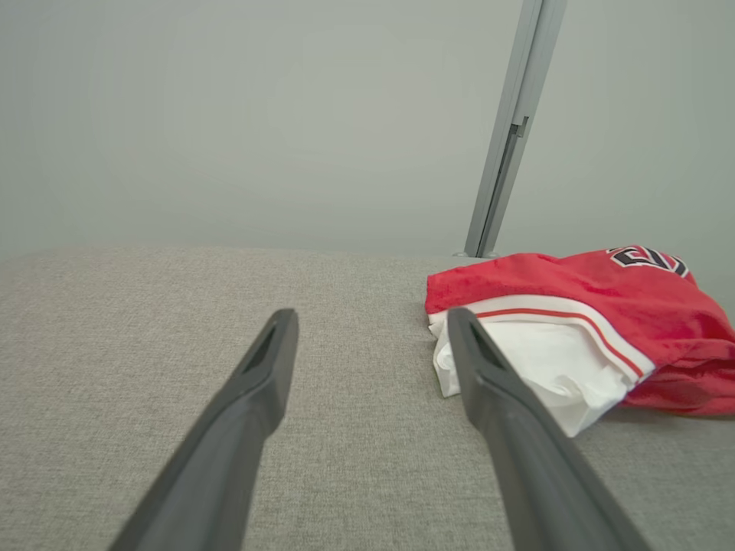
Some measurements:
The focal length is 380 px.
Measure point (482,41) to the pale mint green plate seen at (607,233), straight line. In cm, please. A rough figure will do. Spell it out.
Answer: Not in frame
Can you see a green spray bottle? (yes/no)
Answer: No
whats closer to the camera point (402,245) or the garment seen at (658,314)
Answer: The garment seen at (658,314)
